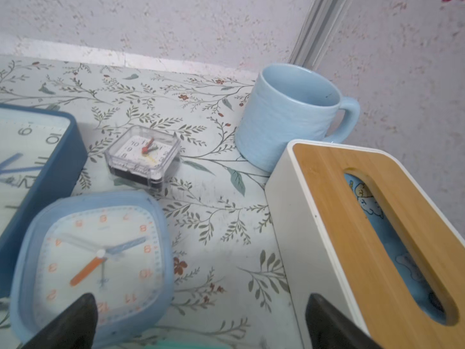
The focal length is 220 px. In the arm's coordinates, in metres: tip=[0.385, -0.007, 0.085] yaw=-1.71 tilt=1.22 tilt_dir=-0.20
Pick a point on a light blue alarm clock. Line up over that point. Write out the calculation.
Light blue alarm clock: pixel (97, 244)
Spot straight below the gripper: (187, 340)
Gap right in the picture: about -0.069 m
Gap up in the picture: about 0.047 m
Picture right, in the arm's axes = (cos(yaw), sin(yaw)) = (cos(-1.71), sin(-1.71)) = (-0.139, -0.990)
Picture up, in the arm's axes = (-sin(yaw), cos(yaw)) = (0.990, -0.139)
Move = gap right * picture right + gap up * picture up = -0.069 * (-0.139, -0.990) + 0.047 * (0.990, -0.139) = (0.056, 0.062) m
Goal = tip + move = (0.385, -0.007) + (0.056, 0.062) = (0.441, 0.055) m
Distance to move = sqrt(0.056^2 + 0.062^2) = 0.084 m
Already lined up (within 0.02 m)? 0.084 >= 0.02, so no
